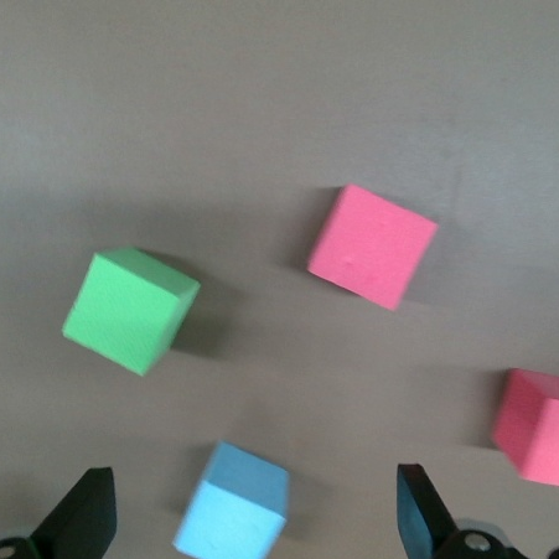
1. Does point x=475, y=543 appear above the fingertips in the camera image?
No.
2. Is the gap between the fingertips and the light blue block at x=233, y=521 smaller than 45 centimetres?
Yes.
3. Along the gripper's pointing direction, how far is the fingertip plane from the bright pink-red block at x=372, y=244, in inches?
Around 5.5 inches.
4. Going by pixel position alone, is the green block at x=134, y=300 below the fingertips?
No.
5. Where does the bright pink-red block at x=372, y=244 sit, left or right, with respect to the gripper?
Right.
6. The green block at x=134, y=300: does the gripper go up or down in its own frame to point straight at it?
Up.
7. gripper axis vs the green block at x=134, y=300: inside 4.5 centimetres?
No.
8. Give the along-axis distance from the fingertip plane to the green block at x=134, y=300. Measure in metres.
Around 0.150 metres.
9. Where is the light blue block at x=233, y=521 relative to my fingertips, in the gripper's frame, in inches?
1.0 inches left, 4.6 inches down, 6.3 inches forward.
